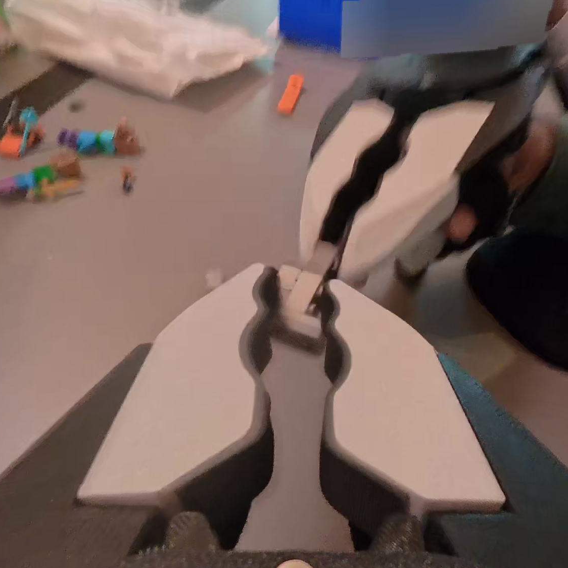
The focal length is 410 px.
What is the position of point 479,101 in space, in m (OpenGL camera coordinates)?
(0.081, 0.074, -0.169)

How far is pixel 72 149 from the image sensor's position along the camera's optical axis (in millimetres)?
373

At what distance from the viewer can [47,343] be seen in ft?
0.803

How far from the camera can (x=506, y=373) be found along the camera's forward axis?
0.861 ft

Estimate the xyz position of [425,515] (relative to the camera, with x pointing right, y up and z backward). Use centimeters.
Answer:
(2.2, -3.6, -5.9)

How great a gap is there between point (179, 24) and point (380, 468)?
58.4cm

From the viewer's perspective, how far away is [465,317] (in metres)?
0.292

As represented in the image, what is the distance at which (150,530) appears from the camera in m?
0.059

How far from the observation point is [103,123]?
1.339ft

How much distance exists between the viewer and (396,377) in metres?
0.084

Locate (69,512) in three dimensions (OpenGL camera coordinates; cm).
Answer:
(-3.1, -3.4, -6.0)

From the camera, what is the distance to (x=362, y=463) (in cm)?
6.6

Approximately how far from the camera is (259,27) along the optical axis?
0.650m
